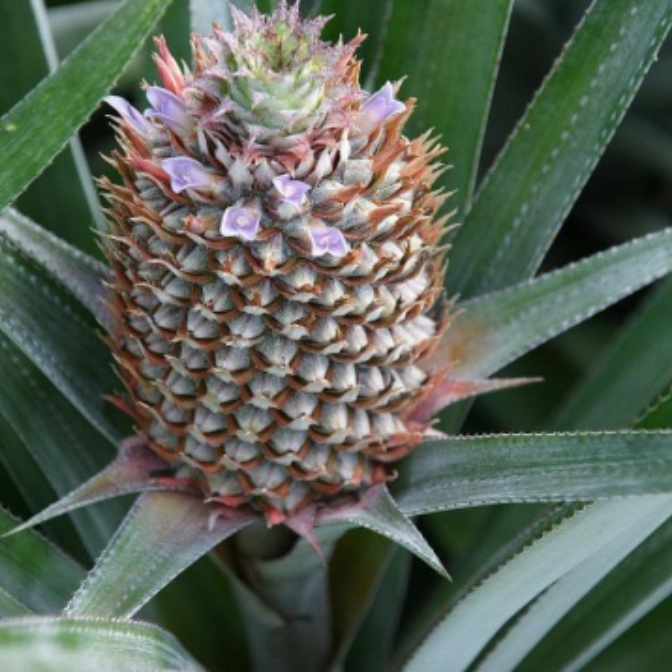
Operator: How much distance separates the camera from the unripe pineapple at pixel (x=274, y=267)?
Robot: 0.463 metres
Operator: From the camera, how far is the pineapple leaf at pixel (x=609, y=466)?
Robot: 0.442 metres
Operator: At what distance from the camera does the surface at (x=55, y=282) appear?
Robot: 0.517 metres
Operator: Find the distance between the surface at (x=139, y=526) and the camera.
Robot: 0.486 metres
Operator: For this image, determine the depth of the surface at (x=415, y=453).
Robot: 0.521 metres
Operator: Depth reading at the surface at (x=220, y=436)?
Robot: 0.494 metres
